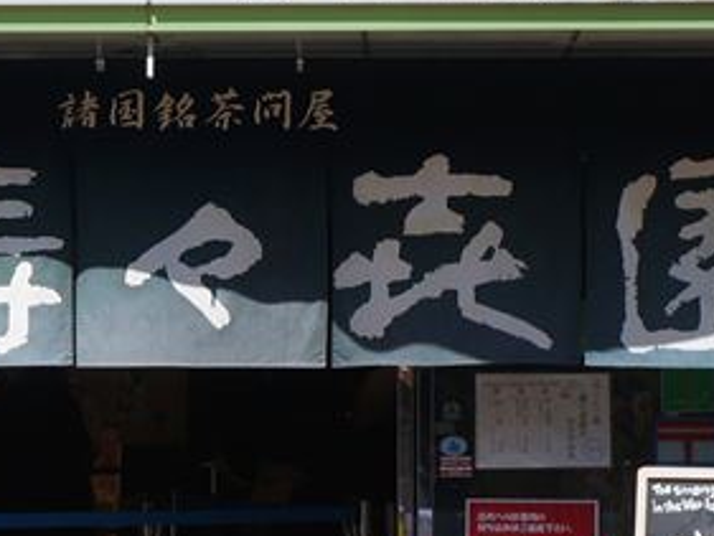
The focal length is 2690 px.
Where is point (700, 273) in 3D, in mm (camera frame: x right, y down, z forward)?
(1659, 25, 13159)

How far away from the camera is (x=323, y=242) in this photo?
43.2 ft

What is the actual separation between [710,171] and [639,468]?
5.21 feet

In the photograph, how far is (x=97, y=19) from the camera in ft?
39.8

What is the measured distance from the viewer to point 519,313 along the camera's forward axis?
519 inches

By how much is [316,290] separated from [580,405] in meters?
1.64

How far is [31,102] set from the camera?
1312 cm

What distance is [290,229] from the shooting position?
43.2 feet

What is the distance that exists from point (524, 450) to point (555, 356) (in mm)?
809

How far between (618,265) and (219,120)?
6.80 ft

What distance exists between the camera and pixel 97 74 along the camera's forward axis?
13184 mm

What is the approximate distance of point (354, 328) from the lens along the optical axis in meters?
13.1

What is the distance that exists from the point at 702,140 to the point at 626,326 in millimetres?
997

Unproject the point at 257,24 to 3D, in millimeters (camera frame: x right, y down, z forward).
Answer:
(-447, -1102, 12147)

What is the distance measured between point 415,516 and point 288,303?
144 centimetres

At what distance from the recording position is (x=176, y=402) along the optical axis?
1529 cm

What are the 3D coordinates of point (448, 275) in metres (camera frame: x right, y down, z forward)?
(0.45, 0.04, 13.18)

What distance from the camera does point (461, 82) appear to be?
524 inches
